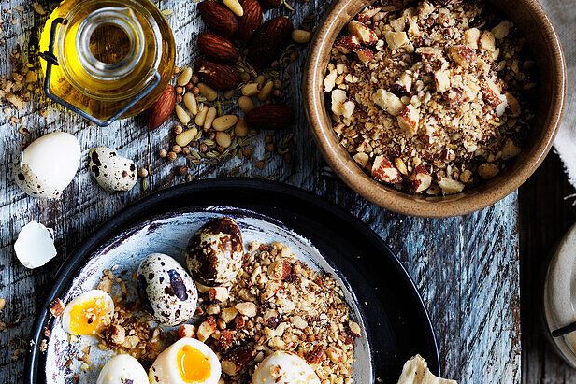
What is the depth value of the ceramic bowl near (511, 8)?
50.8 cm
